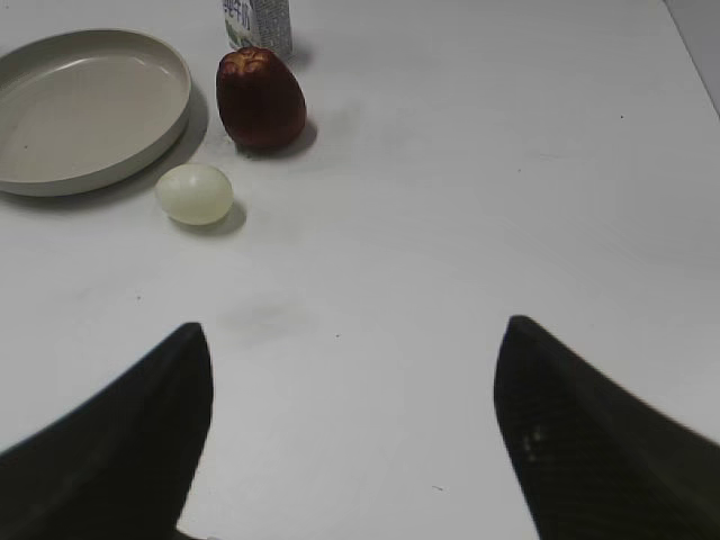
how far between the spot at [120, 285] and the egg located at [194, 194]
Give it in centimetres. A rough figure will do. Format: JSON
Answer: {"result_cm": 9}
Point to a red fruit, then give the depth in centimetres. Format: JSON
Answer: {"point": [261, 97], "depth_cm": 41}
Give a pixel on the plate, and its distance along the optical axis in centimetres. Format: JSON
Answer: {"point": [79, 106], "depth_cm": 48}
